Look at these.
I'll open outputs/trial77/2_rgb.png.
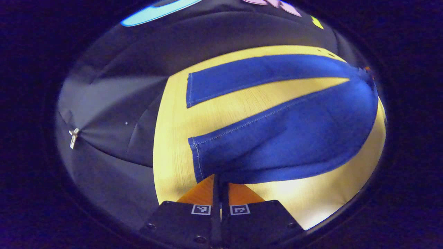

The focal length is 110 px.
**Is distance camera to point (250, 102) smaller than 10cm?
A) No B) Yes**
A

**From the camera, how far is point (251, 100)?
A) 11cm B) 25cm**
B

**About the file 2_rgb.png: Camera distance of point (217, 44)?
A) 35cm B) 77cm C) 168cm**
A

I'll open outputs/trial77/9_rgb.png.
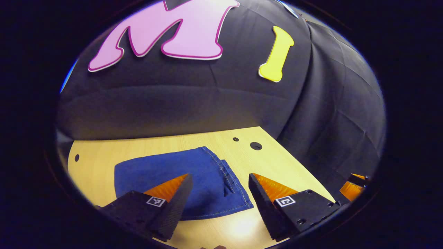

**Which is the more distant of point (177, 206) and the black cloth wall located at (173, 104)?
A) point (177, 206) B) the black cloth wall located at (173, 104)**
B

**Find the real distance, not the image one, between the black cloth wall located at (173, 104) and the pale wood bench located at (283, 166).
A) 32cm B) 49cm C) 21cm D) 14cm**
B

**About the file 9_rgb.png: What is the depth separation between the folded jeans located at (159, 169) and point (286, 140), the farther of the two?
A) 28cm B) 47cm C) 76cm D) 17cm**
B

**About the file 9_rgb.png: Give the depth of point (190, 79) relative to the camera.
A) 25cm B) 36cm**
A

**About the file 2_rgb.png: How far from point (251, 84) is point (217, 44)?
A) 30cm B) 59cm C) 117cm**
A

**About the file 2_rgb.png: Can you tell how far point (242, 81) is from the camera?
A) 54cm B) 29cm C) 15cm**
B

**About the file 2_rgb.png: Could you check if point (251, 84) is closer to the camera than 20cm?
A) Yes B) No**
B

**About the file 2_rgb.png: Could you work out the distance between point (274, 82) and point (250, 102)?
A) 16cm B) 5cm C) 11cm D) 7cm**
C

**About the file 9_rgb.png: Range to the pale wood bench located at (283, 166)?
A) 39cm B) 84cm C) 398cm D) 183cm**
A

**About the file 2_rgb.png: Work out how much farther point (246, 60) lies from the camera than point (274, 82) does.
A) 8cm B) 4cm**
A

